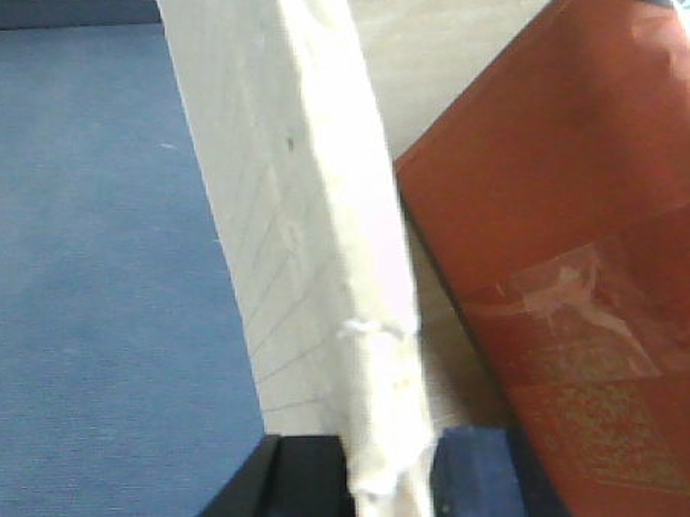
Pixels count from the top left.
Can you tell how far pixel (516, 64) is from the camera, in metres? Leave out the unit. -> 0.187
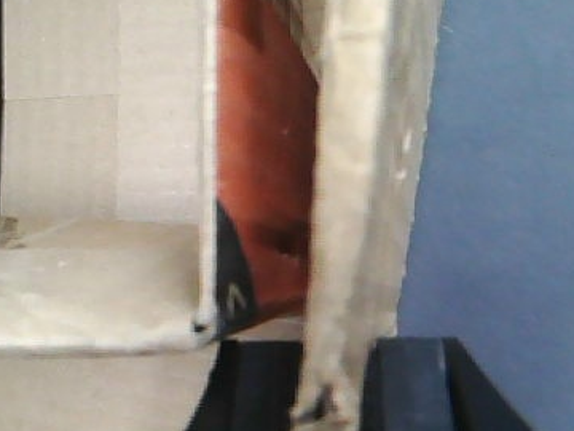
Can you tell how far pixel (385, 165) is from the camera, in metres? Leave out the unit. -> 0.103
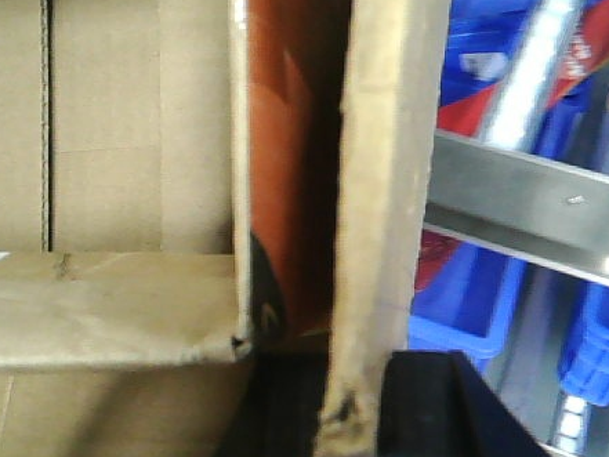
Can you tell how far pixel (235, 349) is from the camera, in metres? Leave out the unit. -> 0.104
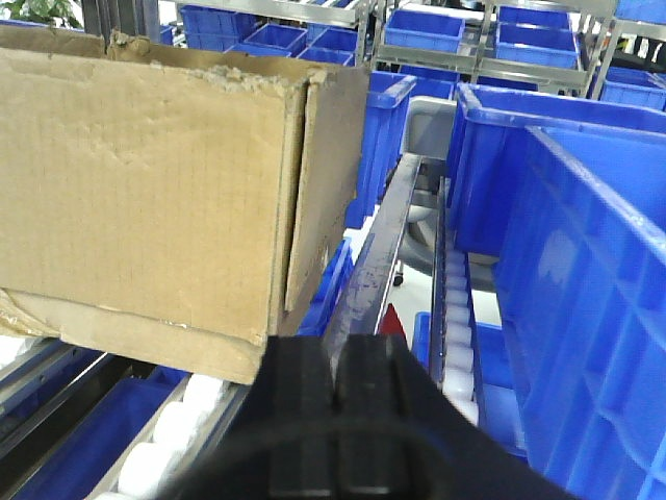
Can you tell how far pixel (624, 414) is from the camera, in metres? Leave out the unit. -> 0.221
